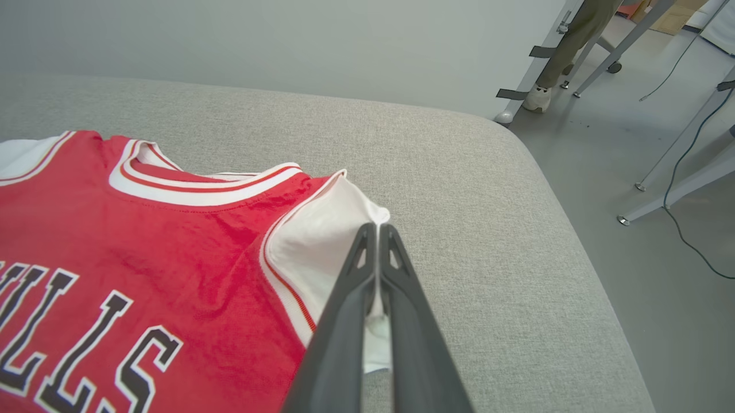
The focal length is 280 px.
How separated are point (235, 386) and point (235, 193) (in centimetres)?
12.9

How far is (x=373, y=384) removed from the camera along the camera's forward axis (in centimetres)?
17.6

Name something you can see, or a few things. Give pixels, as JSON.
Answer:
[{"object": "cable", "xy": [674, 173]}]

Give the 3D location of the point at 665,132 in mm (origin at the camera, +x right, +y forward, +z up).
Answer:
(1343, 1203, 328)

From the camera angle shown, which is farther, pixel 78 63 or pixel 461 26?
pixel 78 63

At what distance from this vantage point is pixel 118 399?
0.129m

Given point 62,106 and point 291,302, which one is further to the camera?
point 62,106

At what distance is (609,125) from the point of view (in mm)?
1166

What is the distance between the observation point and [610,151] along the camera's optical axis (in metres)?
1.051

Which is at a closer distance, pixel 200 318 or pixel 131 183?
pixel 200 318

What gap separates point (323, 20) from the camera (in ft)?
1.595

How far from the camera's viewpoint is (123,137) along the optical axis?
250mm

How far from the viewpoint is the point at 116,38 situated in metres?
0.508

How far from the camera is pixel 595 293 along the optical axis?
0.852ft

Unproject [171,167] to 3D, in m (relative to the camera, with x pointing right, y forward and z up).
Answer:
(-0.172, 0.246, 0.033)

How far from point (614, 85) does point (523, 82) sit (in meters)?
1.356

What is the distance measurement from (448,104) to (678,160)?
2.713ft

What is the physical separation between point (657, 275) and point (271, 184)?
101.5 cm
